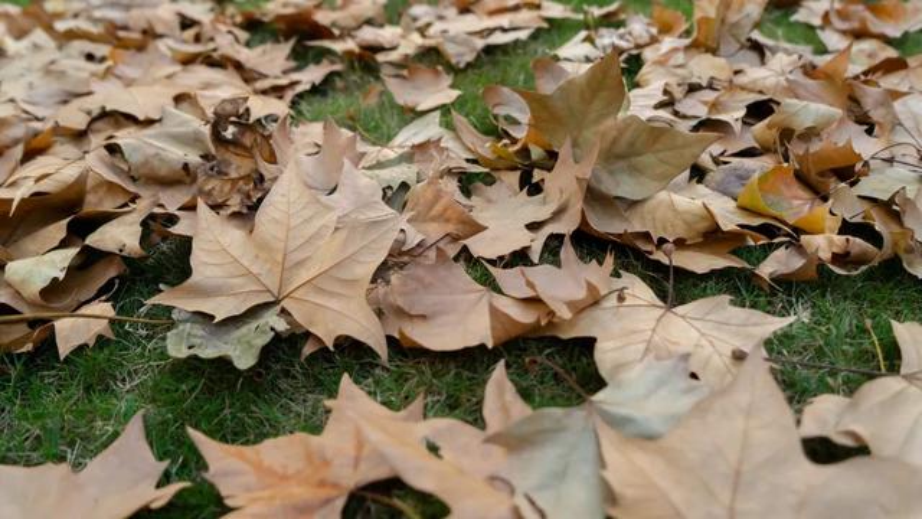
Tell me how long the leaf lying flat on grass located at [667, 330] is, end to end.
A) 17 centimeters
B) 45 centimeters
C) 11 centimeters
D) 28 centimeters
A) 17 centimeters
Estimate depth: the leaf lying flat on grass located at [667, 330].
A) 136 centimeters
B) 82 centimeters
B) 82 centimeters
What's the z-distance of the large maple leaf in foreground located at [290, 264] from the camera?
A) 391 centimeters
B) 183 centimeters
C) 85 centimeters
C) 85 centimeters
